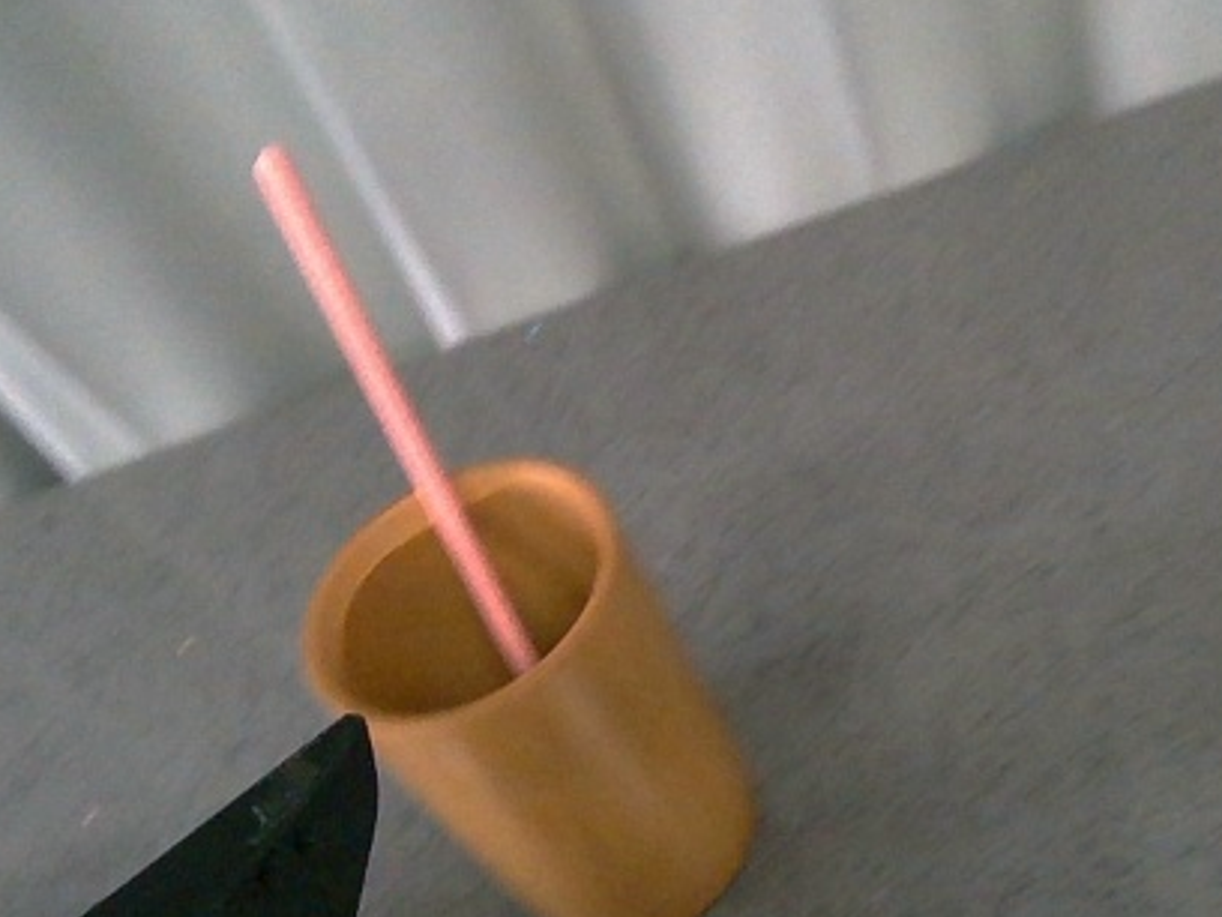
Operator: is the cup thinner than 6 in across
A: No
B: Yes
Robot: B
Operator: What does the cup measure lengthwise?
A: 4.2 in
B: 3.0 in
C: 5.9 in
D: 8.3 in
Robot: C
Operator: At what distance from the camera does the cup appear?
A: 11.5 in
B: 18.0 in
Robot: A
